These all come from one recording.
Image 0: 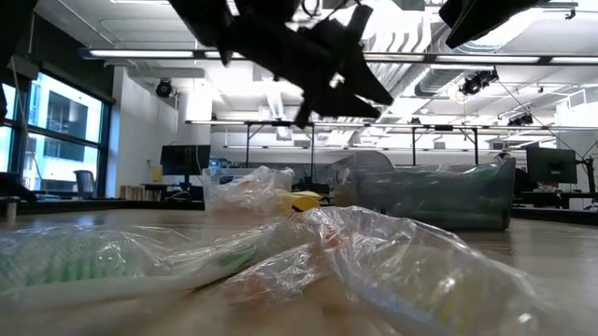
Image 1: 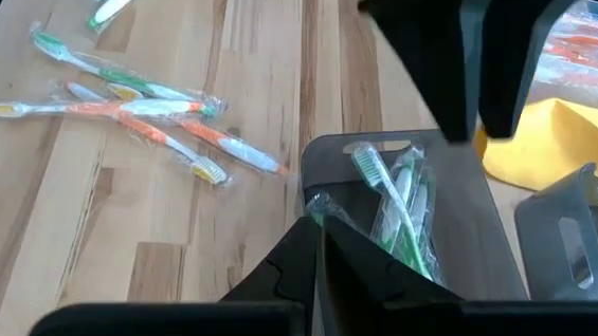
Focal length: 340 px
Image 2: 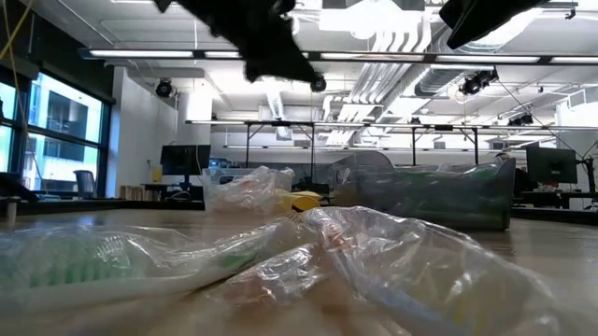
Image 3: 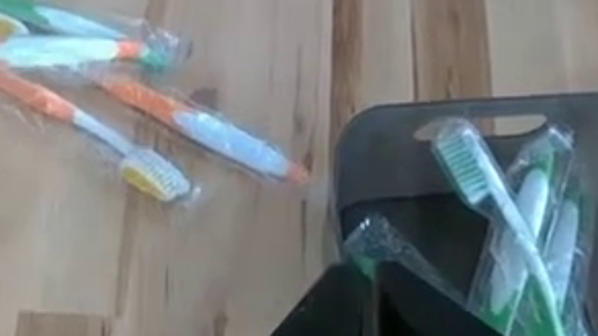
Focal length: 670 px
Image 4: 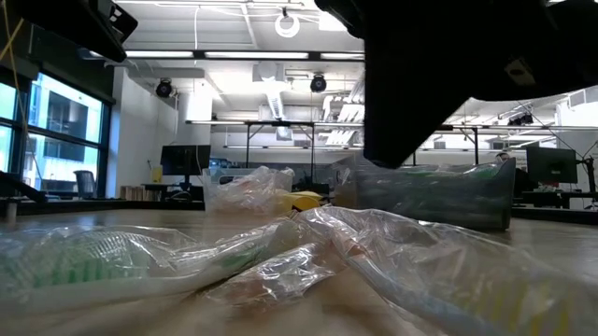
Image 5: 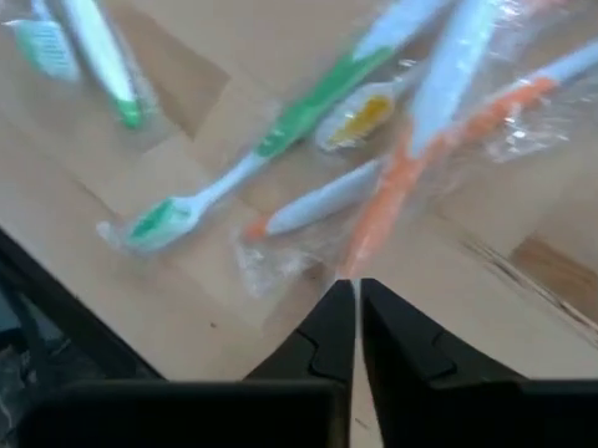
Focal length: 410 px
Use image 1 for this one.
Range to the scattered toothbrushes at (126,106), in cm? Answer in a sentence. The distance between the lens and the scattered toothbrushes at (126,106) is 31.8 cm.
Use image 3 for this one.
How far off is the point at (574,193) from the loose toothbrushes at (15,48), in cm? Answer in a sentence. In the real scene, the loose toothbrushes at (15,48) and the point at (574,193) are separated by 26.8 cm, point to point.
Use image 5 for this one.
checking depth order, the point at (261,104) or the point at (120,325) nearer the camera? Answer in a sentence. The point at (261,104) and the point at (120,325) differ in depth, and the closer of them is the point at (261,104).
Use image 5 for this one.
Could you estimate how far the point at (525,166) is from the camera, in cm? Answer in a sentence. The picture puts the point at (525,166) at a depth of 12.9 cm.
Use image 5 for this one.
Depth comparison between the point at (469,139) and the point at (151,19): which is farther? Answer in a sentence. Given the point at (469,139) and the point at (151,19), the farther one from the lens is the point at (151,19).
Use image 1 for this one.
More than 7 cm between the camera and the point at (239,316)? nope
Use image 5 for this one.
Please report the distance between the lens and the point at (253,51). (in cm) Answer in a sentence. From where the picture was taken, the point at (253,51) is about 15.8 cm away.
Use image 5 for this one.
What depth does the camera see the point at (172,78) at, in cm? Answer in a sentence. Measured from the camera, the point at (172,78) is 17.1 cm away.
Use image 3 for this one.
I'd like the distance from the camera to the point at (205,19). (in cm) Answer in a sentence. Along the camera's viewing axis, the point at (205,19) is 34.9 cm out.
